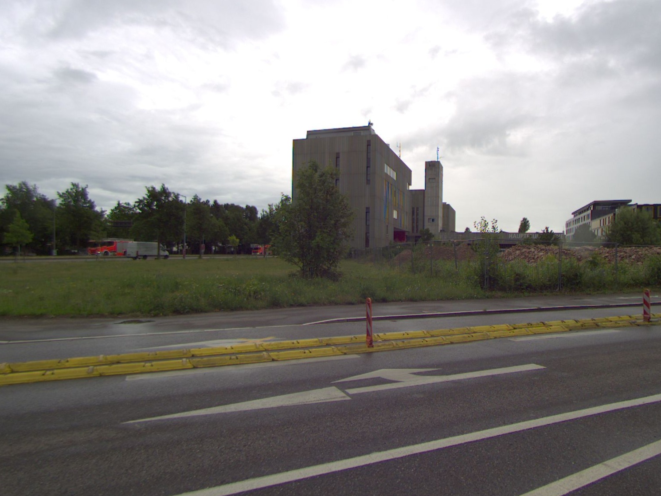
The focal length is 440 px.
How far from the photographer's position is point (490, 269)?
1534 centimetres

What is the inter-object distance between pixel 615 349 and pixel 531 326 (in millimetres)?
1909

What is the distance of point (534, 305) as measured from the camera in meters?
12.1

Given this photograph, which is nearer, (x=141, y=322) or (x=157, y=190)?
(x=141, y=322)

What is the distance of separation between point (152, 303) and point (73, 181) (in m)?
84.3

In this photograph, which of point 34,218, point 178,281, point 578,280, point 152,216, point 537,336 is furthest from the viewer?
point 34,218

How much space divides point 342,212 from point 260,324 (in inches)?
415

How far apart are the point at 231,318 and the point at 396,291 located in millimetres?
5594

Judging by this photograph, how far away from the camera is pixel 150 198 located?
64.1m

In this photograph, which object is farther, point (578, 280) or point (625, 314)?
point (578, 280)

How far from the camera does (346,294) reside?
41.3 ft

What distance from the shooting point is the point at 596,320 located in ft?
29.4

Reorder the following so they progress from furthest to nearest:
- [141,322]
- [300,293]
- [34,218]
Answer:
[34,218] > [300,293] > [141,322]

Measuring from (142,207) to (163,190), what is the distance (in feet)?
11.9

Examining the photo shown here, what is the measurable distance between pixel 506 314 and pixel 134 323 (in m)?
9.04

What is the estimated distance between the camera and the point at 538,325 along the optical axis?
8.34 m

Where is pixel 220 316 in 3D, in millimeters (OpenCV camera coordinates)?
(-2427, 1460, 10020)

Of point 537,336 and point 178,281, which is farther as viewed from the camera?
point 178,281

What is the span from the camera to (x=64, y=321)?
9.21 metres

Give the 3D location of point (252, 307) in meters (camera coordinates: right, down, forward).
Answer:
(-1.95, 1.44, 11.20)

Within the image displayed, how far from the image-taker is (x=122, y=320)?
1051cm

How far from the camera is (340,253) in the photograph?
64.4 feet

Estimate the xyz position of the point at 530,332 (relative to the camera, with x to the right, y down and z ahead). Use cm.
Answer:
(384, 155, 806)
